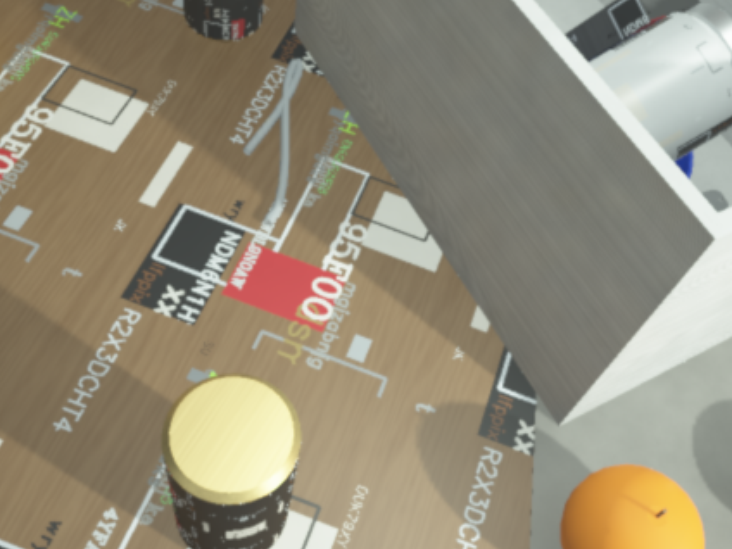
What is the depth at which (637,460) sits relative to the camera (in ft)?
1.827

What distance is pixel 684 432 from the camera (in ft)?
1.878

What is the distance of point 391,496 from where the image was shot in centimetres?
52.3

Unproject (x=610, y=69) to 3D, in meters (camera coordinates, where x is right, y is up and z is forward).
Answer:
(0.155, 0.130, 0.537)

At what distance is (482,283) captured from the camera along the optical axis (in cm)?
58.8

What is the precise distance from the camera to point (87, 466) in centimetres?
50.9

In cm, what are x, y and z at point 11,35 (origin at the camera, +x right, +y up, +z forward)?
(-28.3, 19.1, 68.5)

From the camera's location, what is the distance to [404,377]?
1.863 feet

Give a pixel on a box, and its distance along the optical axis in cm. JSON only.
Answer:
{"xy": [632, 14], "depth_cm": 61.2}

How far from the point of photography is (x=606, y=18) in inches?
24.71

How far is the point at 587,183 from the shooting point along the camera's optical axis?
1.464 feet
